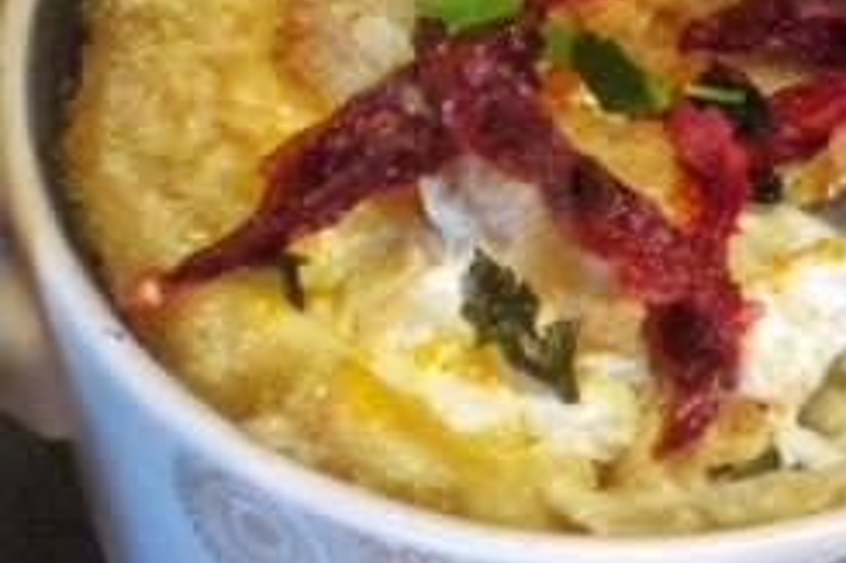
What's the range from the camera to the green herb garnish near (x=519, y=326)? [inches]
Answer: 15.5
